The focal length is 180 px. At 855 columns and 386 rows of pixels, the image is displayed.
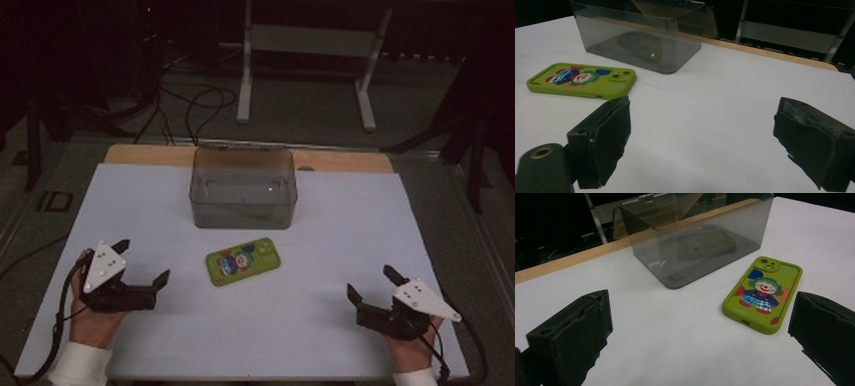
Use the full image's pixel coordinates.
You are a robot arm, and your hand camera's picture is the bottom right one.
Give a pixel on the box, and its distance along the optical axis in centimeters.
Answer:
[698, 237], 25.4 centimeters

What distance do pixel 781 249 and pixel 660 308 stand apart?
272 millimetres

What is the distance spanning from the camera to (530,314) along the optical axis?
268 millimetres

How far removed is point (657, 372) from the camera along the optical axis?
19.1 centimetres

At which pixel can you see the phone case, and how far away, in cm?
(763,292), 25.7 cm

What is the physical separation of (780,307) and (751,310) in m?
0.04

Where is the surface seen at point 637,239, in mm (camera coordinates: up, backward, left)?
(84, -305, 80)

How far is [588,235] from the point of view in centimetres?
161.9

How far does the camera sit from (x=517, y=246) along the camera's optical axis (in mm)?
1293

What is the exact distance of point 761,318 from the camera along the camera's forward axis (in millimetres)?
223

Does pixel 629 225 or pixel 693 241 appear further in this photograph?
pixel 629 225

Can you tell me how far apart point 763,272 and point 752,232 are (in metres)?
0.08

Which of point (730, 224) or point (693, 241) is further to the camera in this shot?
point (730, 224)

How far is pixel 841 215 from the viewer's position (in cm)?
46.2

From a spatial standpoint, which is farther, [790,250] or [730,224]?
[790,250]

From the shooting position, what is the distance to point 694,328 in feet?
0.76

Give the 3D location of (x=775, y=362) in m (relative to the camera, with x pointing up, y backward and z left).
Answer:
(-0.078, -0.193, -0.097)

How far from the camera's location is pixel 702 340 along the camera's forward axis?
0.22 meters

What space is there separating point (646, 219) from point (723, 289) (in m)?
0.23
